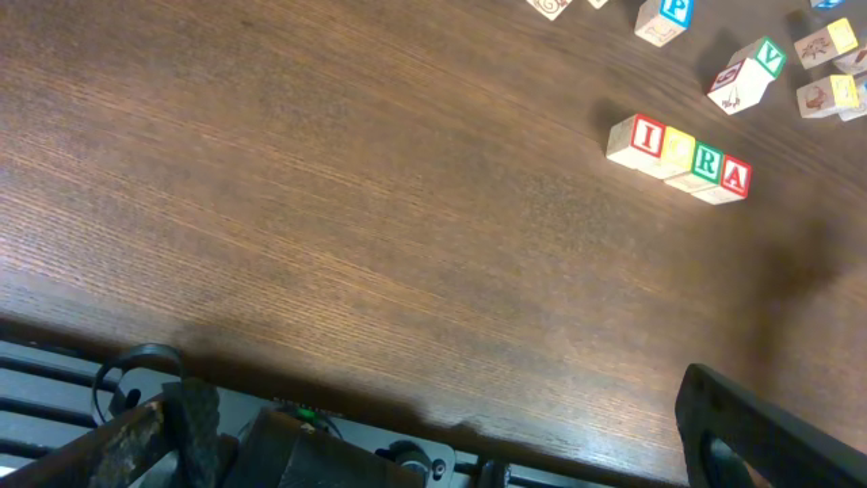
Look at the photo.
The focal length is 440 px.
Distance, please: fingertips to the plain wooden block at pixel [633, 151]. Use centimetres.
31.8
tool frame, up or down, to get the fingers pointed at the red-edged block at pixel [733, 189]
down
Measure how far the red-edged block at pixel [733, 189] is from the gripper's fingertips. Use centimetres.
37.9
